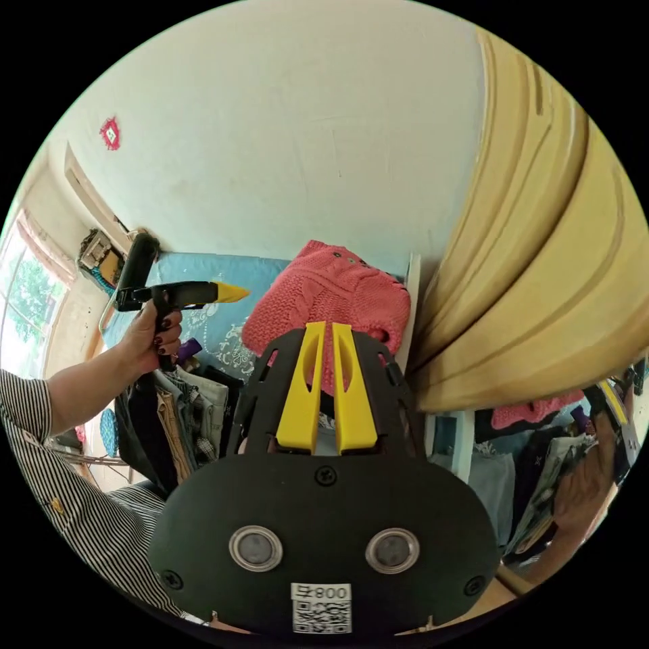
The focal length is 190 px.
From the surface at (334, 241) to the surface at (211, 389) it is 23 inches.
Between the surface at (215, 432) and the surface at (307, 464), the one that comes first in depth is the surface at (307, 464).
The camera's distance to the surface at (334, 241) comes out to 24 inches.
As the crow flies, the surface at (283, 413) to the surface at (215, 432) is 19 inches.
Relative to the camera, the surface at (211, 389) sits at a depth of 17 inches.
